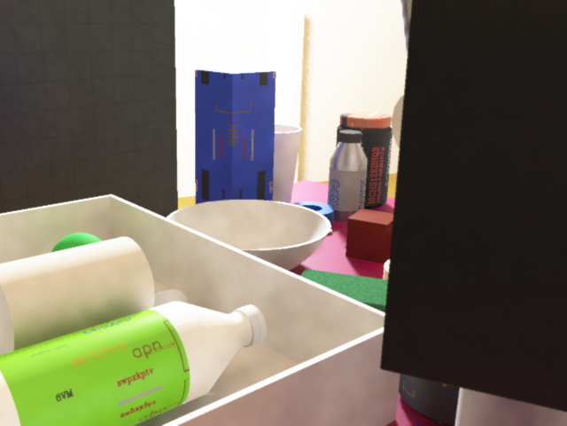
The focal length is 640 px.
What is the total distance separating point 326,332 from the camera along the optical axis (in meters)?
0.485

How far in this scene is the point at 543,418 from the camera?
0.302 metres

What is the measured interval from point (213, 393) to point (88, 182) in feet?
2.582

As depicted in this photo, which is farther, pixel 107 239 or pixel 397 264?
pixel 107 239

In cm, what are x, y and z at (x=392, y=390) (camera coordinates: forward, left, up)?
(44.3, -7.4, -12.1)

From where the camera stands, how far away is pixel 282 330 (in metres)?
0.524

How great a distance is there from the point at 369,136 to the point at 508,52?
0.708 m

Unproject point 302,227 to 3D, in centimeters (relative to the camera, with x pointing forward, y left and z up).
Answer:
(76.1, -2.2, -1.7)

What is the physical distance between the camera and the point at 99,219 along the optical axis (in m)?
0.703

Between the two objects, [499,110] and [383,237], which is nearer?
[499,110]

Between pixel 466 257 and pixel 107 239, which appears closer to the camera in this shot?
pixel 466 257

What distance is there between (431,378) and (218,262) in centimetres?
33.7

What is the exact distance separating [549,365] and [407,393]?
0.234 meters

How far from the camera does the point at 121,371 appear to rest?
1.282ft

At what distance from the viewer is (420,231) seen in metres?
0.244

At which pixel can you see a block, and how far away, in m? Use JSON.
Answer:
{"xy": [369, 235], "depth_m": 0.744}

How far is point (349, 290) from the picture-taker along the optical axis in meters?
0.581

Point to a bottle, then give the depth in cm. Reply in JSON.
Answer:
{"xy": [347, 176], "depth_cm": 87.6}

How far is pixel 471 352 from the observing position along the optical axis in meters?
0.250

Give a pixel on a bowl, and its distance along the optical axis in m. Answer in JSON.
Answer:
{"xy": [259, 228], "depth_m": 0.784}
